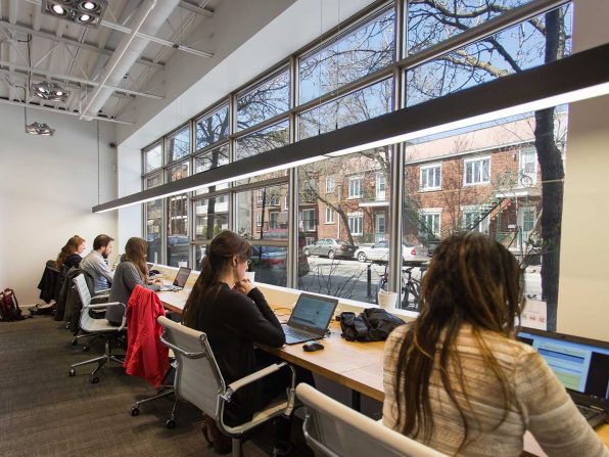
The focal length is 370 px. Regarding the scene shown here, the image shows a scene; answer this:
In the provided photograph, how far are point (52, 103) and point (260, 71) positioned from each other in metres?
4.35

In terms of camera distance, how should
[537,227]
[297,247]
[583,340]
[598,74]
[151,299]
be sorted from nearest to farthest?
[598,74] < [583,340] < [537,227] < [151,299] < [297,247]

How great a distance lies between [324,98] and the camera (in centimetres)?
345

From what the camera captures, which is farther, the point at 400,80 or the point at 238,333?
the point at 400,80

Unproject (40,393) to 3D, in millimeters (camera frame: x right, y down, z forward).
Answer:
(-2181, 1357, 2965)

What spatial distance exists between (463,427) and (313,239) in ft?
9.08

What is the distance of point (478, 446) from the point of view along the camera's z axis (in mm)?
842

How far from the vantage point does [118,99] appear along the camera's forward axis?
20.9 feet

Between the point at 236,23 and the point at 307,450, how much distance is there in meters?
3.61

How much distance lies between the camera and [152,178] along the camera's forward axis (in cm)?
732

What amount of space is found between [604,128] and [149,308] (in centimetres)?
269

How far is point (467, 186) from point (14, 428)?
11.3 ft

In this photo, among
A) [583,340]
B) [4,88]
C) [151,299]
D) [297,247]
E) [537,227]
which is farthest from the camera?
[4,88]

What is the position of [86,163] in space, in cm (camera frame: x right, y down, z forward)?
(-420, -126, 696)

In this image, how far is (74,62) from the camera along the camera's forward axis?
5090 millimetres

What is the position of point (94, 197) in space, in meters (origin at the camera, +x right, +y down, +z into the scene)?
(-4.08, -0.59, 7.03)

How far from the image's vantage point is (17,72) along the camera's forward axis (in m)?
5.18

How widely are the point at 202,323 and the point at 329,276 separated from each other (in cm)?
178

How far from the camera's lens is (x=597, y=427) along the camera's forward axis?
1.25m

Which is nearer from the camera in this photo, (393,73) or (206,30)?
(393,73)

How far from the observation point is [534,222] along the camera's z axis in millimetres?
2208

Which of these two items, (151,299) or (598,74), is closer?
(598,74)

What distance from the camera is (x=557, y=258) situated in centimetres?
212
